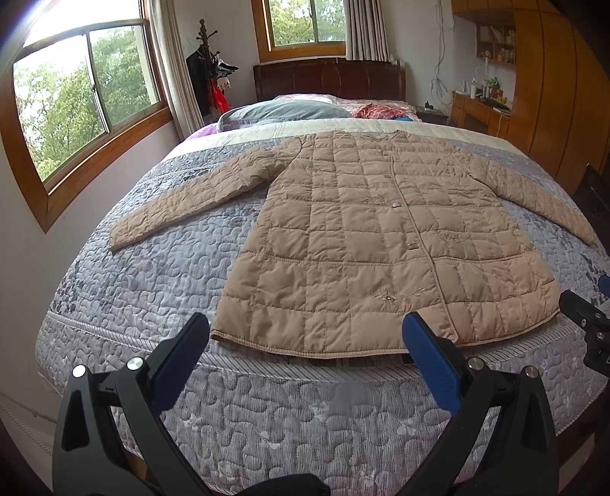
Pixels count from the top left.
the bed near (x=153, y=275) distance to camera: 13 inches
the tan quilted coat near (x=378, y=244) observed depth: 12 inches
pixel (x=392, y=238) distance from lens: 12 inches
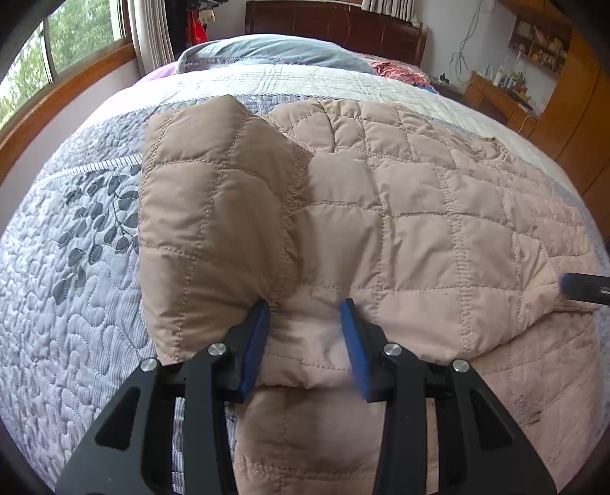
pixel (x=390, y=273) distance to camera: 5 inches
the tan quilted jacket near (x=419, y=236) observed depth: 5 inches
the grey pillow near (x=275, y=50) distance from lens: 21 inches
